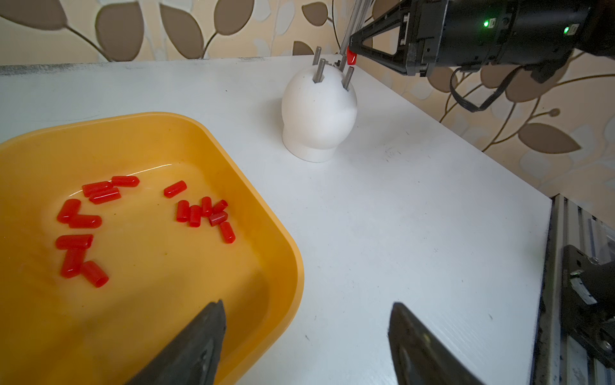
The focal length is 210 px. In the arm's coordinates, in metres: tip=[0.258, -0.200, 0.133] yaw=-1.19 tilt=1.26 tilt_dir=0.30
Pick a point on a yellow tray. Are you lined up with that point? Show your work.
Yellow tray: at (82, 334)
Going straight down, the gripper lands at: (269, 363)
Error right in the picture ≈ -0.141 m
Error up in the picture ≈ 0.010 m
Picture right, in the arm's axes = (cos(yaw), sin(yaw)) = (cos(-1.19), sin(-1.19)) = (0.372, -0.928)
Picture up, in the arm's axes = (-sin(yaw), cos(yaw)) = (0.928, 0.372)
Move = error right * picture right + error up * picture up = -0.141 * (0.372, -0.928) + 0.010 * (0.928, 0.372) = (-0.043, 0.135) m
Target = tip + move = (0.258, -0.200) + (-0.043, 0.135) = (0.215, -0.065) m
Distance to move = sqrt((-0.043)^2 + 0.135^2) = 0.142 m
Lined up (within 0.02 m)? 0.142 >= 0.02, so no
